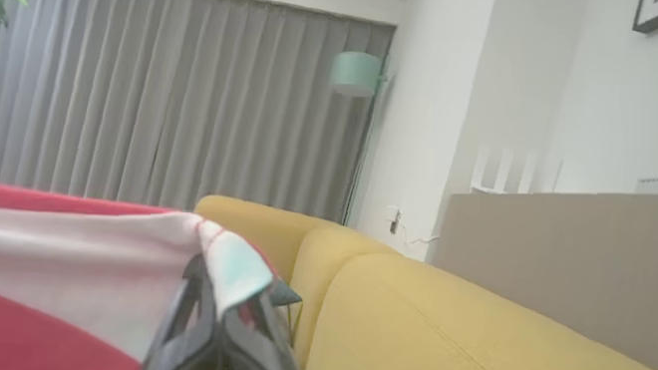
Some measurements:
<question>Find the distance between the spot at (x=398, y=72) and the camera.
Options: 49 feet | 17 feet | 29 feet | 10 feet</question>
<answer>10 feet</answer>
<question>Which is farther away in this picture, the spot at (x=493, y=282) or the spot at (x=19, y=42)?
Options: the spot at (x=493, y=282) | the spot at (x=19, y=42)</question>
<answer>the spot at (x=19, y=42)</answer>
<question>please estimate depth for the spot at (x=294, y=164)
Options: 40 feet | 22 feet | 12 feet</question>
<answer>12 feet</answer>
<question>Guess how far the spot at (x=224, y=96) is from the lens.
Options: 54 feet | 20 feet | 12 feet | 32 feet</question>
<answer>12 feet</answer>
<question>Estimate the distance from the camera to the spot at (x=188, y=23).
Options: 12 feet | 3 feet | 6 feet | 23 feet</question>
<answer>12 feet</answer>
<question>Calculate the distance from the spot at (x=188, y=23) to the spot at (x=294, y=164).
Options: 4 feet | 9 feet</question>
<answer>4 feet</answer>
